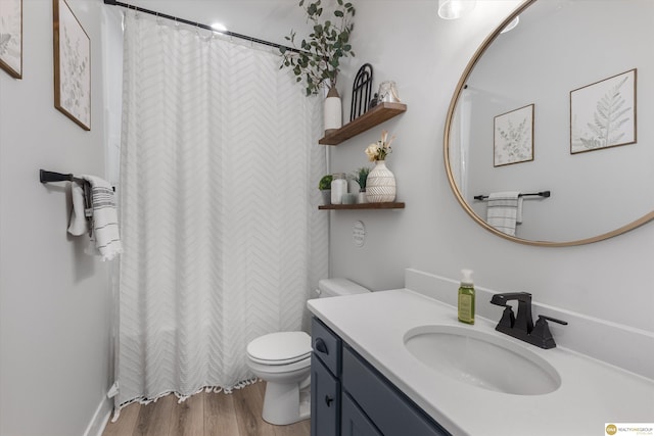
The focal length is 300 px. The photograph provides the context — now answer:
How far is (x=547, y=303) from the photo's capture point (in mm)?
902

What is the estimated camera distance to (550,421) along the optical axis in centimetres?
53

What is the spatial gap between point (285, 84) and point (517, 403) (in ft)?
6.91

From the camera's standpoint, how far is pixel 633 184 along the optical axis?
0.71 meters

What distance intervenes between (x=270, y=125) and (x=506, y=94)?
1.46 m

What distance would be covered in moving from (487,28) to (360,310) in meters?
1.11

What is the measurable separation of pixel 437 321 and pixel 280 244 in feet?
4.22

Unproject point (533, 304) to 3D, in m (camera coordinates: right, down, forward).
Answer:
(0.64, 0.27, 0.92)

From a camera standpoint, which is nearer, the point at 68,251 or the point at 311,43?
the point at 68,251

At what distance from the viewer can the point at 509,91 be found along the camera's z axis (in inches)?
38.7

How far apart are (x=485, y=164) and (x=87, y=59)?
1.87 m

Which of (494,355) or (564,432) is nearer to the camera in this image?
(564,432)

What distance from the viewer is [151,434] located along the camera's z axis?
5.14ft

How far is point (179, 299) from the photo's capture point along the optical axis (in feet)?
6.10

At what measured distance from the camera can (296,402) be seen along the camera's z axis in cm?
169

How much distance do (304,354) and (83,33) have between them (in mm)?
1924

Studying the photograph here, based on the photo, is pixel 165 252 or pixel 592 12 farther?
pixel 165 252

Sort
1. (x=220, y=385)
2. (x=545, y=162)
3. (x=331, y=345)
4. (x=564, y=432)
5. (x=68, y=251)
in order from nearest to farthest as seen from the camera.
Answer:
(x=564, y=432)
(x=545, y=162)
(x=331, y=345)
(x=68, y=251)
(x=220, y=385)

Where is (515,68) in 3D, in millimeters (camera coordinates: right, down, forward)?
(611, -484, 967)

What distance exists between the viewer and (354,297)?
1.27m

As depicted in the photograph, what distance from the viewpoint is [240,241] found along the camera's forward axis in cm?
198

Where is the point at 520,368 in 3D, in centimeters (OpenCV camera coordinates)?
(53, 41, 82)

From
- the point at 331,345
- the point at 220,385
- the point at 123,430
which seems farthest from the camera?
the point at 220,385
